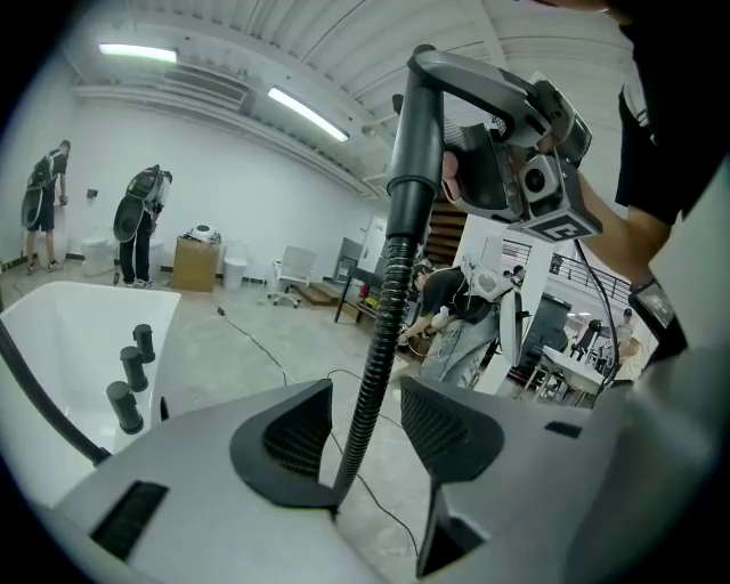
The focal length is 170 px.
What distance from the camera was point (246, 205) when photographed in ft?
7.89

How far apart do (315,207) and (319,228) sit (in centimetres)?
46.2

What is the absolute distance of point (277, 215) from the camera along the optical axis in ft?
9.28

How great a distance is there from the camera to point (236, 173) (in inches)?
82.09

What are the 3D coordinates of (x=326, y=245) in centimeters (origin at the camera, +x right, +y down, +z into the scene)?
(-83.7, -110.7, 375.6)

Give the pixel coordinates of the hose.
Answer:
(381,330)

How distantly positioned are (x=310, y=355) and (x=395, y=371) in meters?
0.79

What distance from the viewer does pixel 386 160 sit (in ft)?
8.66

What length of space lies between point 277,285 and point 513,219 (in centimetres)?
302.1

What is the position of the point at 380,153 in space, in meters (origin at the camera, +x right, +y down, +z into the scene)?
(0.282, -2.445, 2.485)

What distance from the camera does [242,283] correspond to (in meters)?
2.73

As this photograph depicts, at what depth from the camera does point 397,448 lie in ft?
2.82

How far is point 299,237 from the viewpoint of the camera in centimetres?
327.5

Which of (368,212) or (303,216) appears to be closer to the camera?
(303,216)

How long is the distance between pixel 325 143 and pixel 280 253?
226.0 centimetres

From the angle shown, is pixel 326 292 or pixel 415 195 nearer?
pixel 415 195

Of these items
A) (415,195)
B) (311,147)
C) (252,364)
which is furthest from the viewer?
(311,147)

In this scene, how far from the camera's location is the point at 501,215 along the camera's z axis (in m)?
0.12
